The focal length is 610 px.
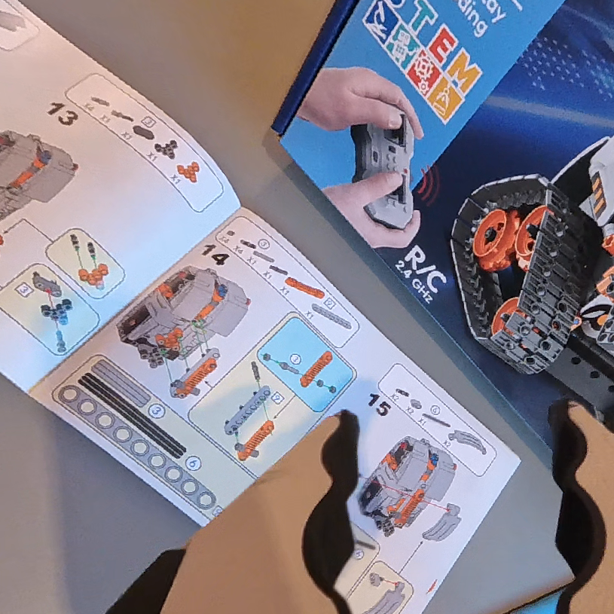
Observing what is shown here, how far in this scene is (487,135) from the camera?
25.1 cm

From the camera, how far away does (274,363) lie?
0.954 ft

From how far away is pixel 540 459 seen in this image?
0.30 m

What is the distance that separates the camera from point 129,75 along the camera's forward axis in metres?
0.34

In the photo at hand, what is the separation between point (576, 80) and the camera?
0.737 ft

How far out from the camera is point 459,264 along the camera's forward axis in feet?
0.91

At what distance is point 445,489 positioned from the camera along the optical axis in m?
0.28

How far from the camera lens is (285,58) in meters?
0.36

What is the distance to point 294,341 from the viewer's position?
29.7cm
